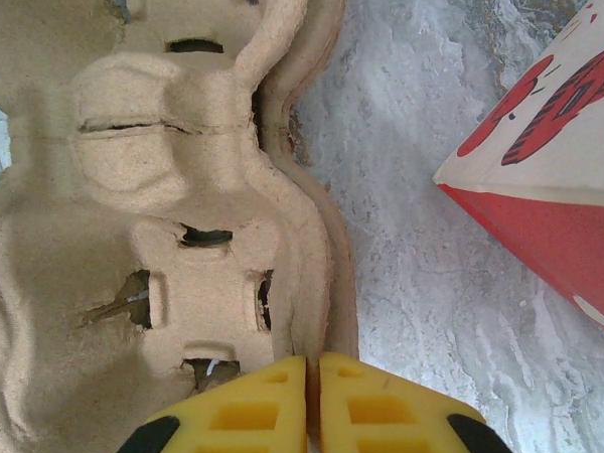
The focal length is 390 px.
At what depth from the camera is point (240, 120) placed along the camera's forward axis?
98 millimetres

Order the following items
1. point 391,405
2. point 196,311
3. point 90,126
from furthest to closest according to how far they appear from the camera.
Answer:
point 196,311 → point 90,126 → point 391,405

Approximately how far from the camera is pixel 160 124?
94 millimetres

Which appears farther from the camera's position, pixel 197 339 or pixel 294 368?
pixel 197 339

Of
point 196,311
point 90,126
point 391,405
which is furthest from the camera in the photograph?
point 196,311

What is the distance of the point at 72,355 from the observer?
0.12 meters

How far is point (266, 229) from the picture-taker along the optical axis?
124 mm

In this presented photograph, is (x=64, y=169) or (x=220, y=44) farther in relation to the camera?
(x=220, y=44)

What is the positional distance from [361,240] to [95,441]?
11.1cm

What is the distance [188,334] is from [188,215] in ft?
0.17

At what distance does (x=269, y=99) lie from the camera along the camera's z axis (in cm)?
10.3

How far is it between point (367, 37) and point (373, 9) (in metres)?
0.01

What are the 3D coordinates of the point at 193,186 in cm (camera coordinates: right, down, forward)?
(-2.7, -1.0, 10.0)

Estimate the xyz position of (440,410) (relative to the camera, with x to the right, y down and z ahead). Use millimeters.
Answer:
(23, 30, 64)

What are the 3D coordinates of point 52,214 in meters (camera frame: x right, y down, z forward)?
(-0.071, -0.003, 0.113)

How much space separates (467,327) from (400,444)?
11.0 centimetres

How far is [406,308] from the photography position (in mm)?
157

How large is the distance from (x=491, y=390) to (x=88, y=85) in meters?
0.17

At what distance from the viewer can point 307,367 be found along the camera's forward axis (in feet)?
0.28

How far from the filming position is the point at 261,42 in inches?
3.53

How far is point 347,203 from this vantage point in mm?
155

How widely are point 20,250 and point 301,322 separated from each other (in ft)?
0.27
